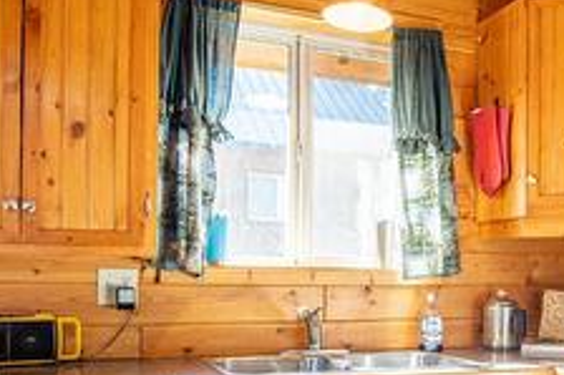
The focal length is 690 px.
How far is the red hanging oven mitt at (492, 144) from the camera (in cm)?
274.6
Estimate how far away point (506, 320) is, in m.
2.781
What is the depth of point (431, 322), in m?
2.713
